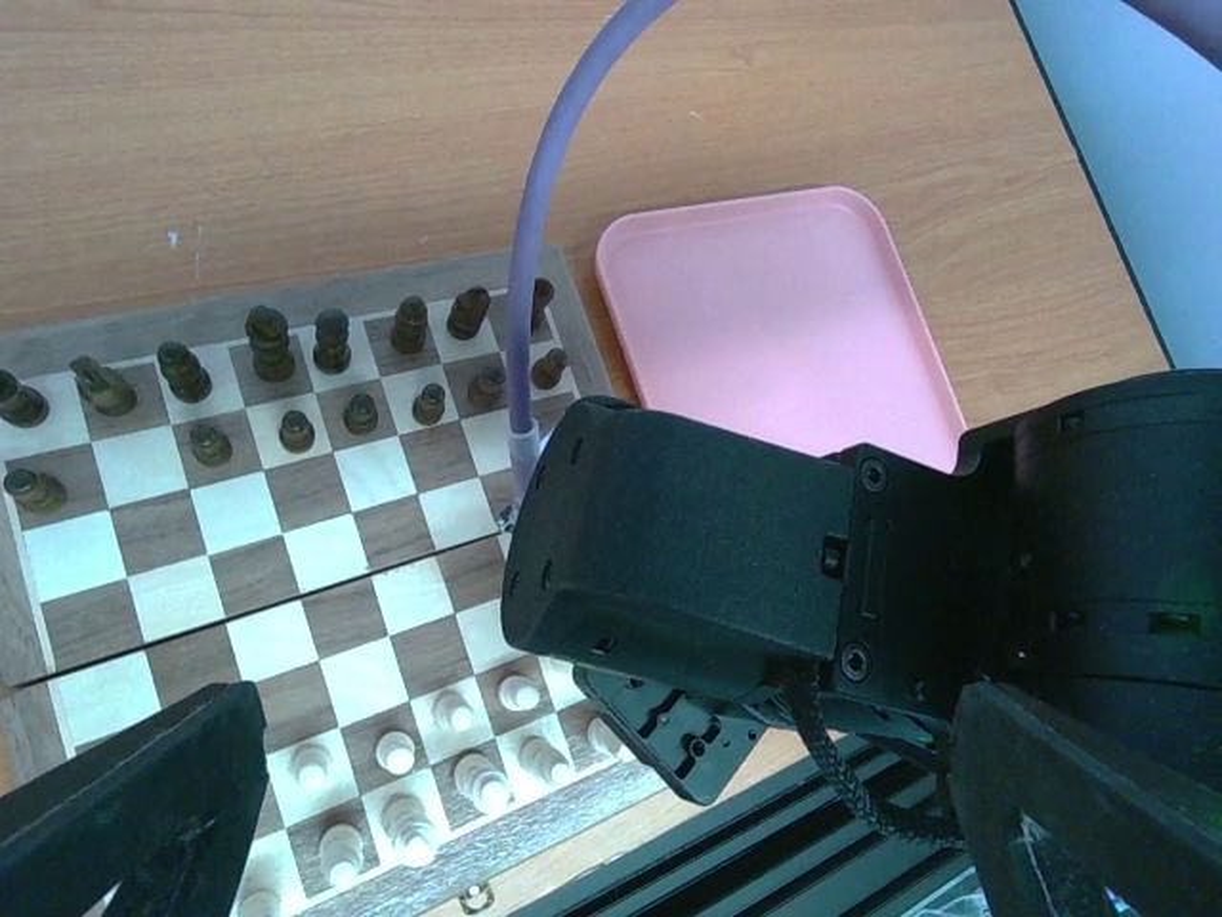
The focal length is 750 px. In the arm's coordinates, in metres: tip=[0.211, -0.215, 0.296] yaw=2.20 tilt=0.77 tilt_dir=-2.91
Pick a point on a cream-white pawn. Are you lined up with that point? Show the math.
Cream-white pawn: at (413, 835)
Spot straight below the gripper: (405, 683)
Gap right in the picture ~ 0.006 m
Gap up in the picture ~ -0.061 m
Picture right, in the arm's axes = (cos(yaw), sin(yaw)) = (cos(2.20), sin(2.20)) = (-0.589, 0.808)
Picture up, in the arm's axes = (-sin(yaw), cos(yaw)) = (-0.808, -0.589)
Move = gap right * picture right + gap up * picture up = 0.006 * (-0.589, 0.808) + (-0.061) * (-0.808, -0.589) = (0.046, 0.041) m
New position = tip + move = (0.211, -0.215) + (0.046, 0.041) = (0.257, -0.174) m
Distance to move = sqrt(0.046**2 + 0.041**2) = 0.062 m
Lined up (within 0.02 m)? 0.062 >= 0.02, so no
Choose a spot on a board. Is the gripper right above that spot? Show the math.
Board: at (329, 574)
Spot straight below the gripper: (405, 683)
Gap right in the picture ~ -0.036 m
Gap up in the picture ~ 0.046 m
Picture right, in the arm's axes = (cos(yaw), sin(yaw)) = (cos(2.20), sin(2.20)) = (-0.589, 0.808)
Picture up, in the arm's axes = (-sin(yaw), cos(yaw)) = (-0.808, -0.589)
Move = gap right * picture right + gap up * picture up = -0.036 * (-0.589, 0.808) + 0.046 * (-0.808, -0.589) = (-0.016, -0.056) m
New position = tip + move = (0.211, -0.215) + (-0.016, -0.056) = (0.195, -0.271) m
Distance to move = sqrt((-0.016)**2 + (-0.056)**2) = 0.058 m
Lined up (within 0.02 m)? 0.058 >= 0.02, so no
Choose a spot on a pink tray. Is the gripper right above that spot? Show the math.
Pink tray: at (770, 323)
Spot straight below the gripper: (405, 683)
Gap right in the picture ~ 0.212 m
Gap up in the picture ~ 0.215 m
Picture right, in the arm's axes = (cos(yaw), sin(yaw)) = (cos(2.20), sin(2.20)) = (-0.589, 0.808)
Picture up, in the arm's axes = (-sin(yaw), cos(yaw)) = (-0.808, -0.589)
Move = gap right * picture right + gap up * picture up = 0.212 * (-0.589, 0.808) + 0.215 * (-0.808, -0.589) = (-0.299, 0.045) m
New position = tip + move = (0.211, -0.215) + (-0.299, 0.045) = (-0.088, -0.170) m
Distance to move = sqrt((-0.299)**2 + 0.045**2) = 0.302 m
Lined up (within 0.02 m)? 0.302 >= 0.02, so no
